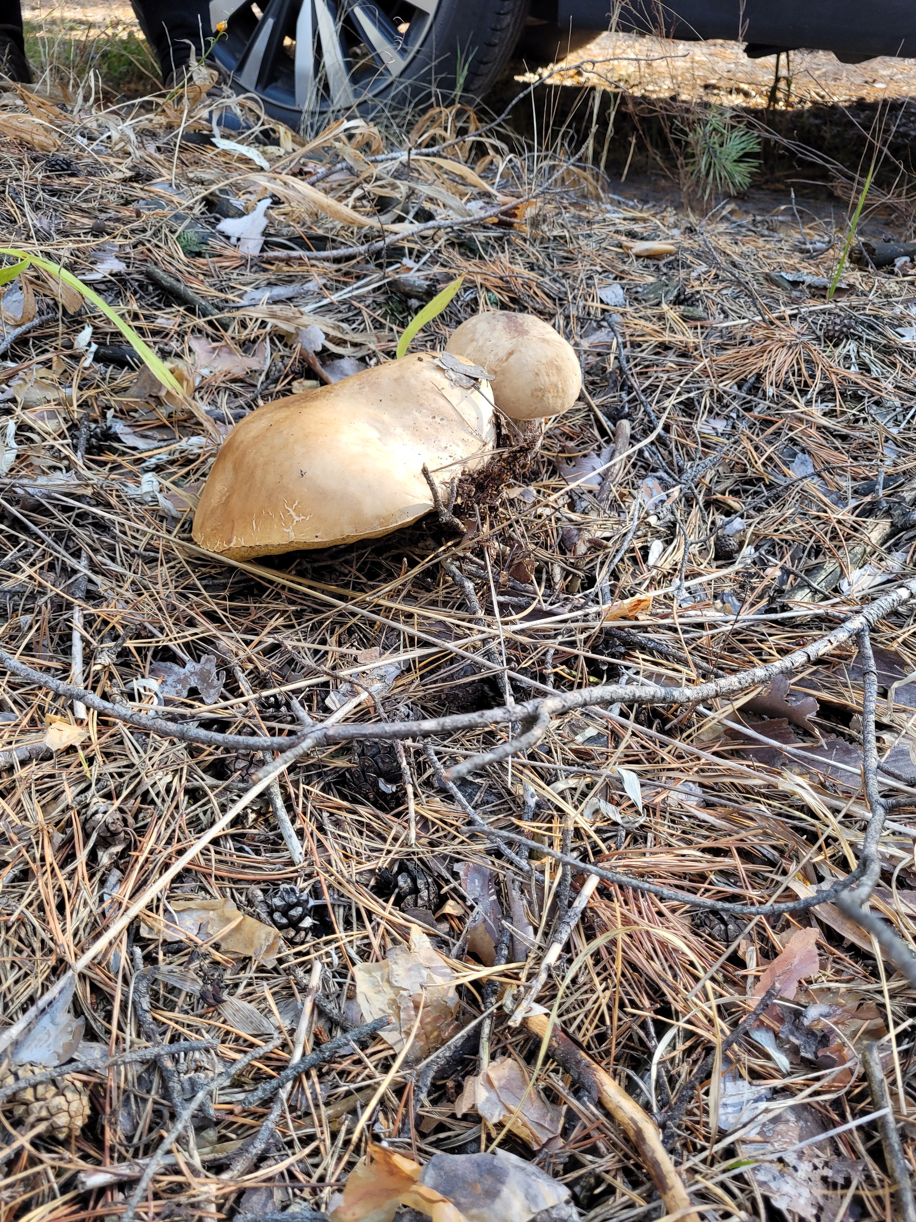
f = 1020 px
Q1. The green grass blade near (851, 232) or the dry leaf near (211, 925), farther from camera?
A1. the green grass blade

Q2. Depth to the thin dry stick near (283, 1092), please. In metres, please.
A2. around 0.328 metres

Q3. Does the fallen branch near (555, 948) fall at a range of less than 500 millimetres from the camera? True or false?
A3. true

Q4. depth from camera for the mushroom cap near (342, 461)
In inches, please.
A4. around 17.4 inches

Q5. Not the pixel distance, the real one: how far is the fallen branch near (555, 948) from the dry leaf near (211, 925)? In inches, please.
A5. around 4.8 inches

